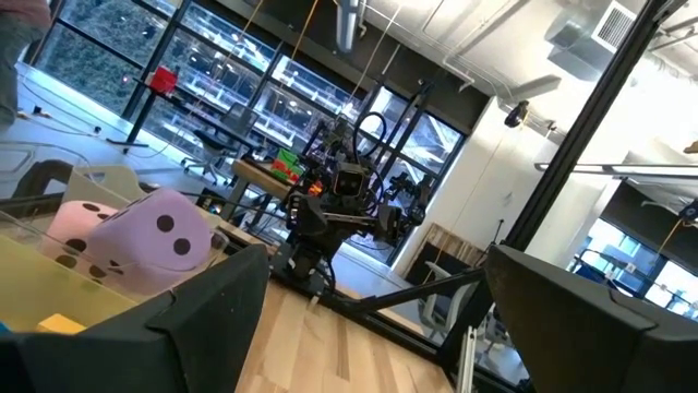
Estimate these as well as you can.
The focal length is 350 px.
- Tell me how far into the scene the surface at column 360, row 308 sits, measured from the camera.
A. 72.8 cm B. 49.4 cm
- A.
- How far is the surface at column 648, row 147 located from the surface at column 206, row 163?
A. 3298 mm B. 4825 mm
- B.
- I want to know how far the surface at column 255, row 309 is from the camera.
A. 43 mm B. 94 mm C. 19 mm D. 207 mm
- B.
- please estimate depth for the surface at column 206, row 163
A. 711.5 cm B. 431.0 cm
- B.
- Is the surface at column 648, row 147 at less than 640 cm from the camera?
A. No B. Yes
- B.
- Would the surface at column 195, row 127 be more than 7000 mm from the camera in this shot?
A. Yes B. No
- B.
